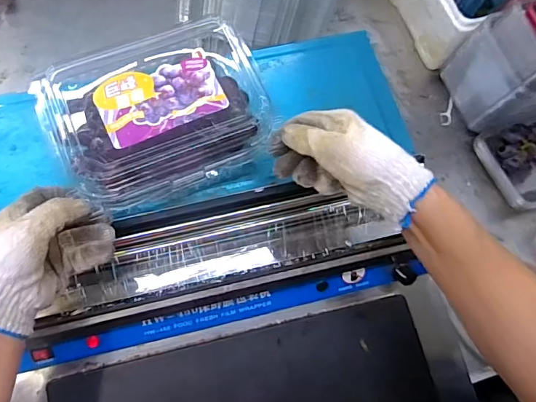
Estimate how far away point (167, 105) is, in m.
0.378
